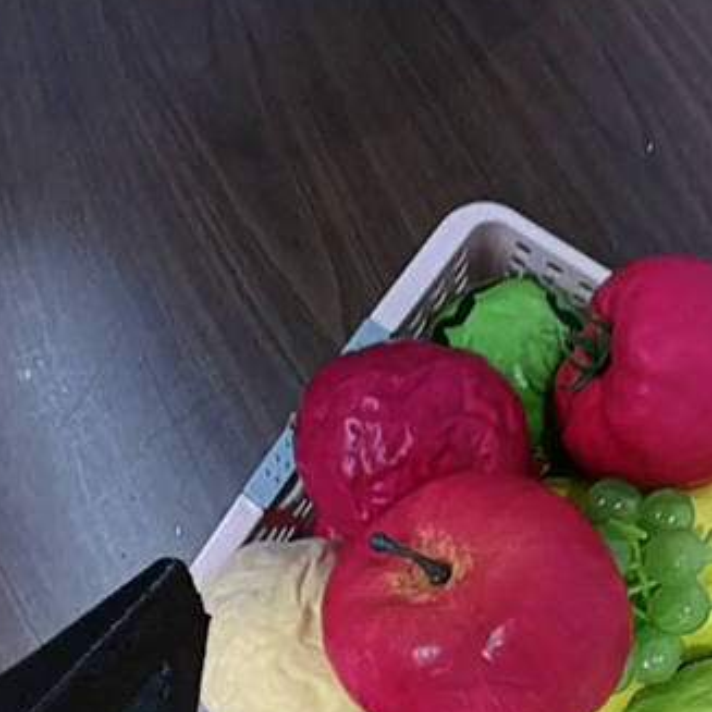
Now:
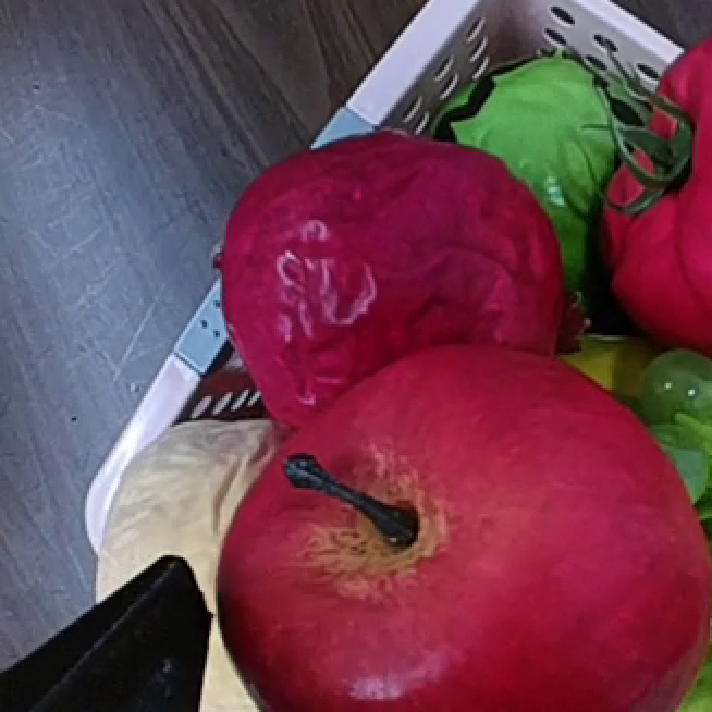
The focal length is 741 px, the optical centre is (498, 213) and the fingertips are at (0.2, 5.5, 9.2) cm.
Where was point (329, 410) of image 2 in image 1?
[389, 512]
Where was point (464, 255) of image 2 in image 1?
[465, 419]
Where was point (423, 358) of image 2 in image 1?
[445, 479]
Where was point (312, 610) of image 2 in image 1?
[393, 615]
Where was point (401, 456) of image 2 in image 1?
[439, 530]
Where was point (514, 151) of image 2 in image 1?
[491, 348]
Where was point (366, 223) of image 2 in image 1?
[404, 399]
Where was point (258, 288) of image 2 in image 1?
[330, 441]
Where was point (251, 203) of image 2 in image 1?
[321, 386]
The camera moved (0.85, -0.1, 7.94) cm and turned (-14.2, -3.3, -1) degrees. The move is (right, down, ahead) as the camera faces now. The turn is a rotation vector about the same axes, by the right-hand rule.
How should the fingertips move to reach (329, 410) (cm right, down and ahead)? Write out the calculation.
Match in image 1: (389, 512)
Lens distortion: large, but it has little effect on this depth
With the camera's turn undone = (389, 512) rotated by (14.2, 3.3, 1) degrees = (435, 311)
Shift in x = 435 - 329 = 106 px
Pixels from centre = 435 - 498 = -63 px
Depth = (focal length * move right - pixels from centre * move ahead) / shift = (741 * 0.85 - (-63) * 7.94) / 106 = (629.85 - (-500.22)) / 106 = 1130.07 / 106 = 10.7 cm
Right of the camera ≈ -2.5 cm
Down from the camera ≈ 3.0 cm
Offset = (right, down, depth) - fingertips = (-2.5, 3.0, 10.7) - (0.2, 5.5, 9.2) = (-2.7, -2.5, 1.5) cm
Between the fingers? no
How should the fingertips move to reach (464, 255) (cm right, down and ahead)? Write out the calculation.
Match in image 1: (465, 419)
Lens distortion: small
With the camera's turn undone = (465, 419) rotated by (14.2, 3.3, 1) degrees = (506, 230)
Shift in x = 506 - 464 = 42 px
Pixels from centre = 506 - 498 = 8 px
Depth = (focal length * move right - pixels from centre * move ahead) / shift = (741 * 0.85 - 8 * 7.94) / 42 = (629.85 - 63.52) / 42 = 566.33 / 42 = 13.5 cm
Right of the camera = (x - centre x) * depth / focal length = (464 - 498) * 13.5 / 741 = -0.6 cm
Down from the camera = (y - centre y) * depth / focal length = (255 - 213) * 13.5 / 741 = 0.8 cm
Offset = (right, down, depth) - fingertips = (-0.6, 0.8, 13.5) - (0.2, 5.5, 9.2) = (-0.8, -4.7, 4.3) cm
Between the fingers? no
